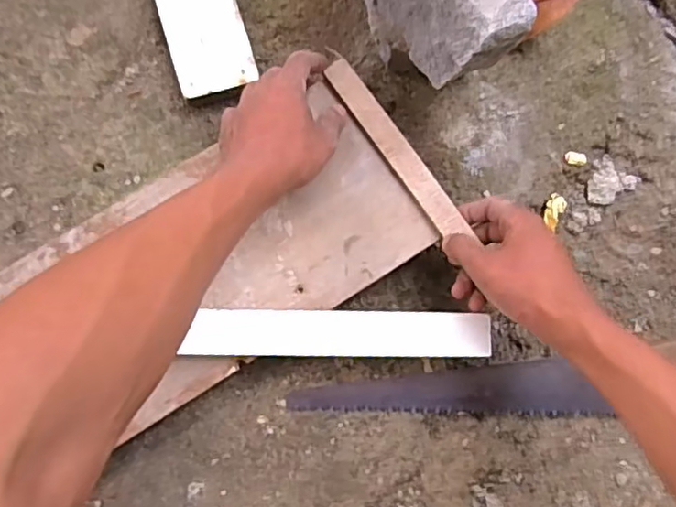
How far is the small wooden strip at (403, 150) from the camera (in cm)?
49.8
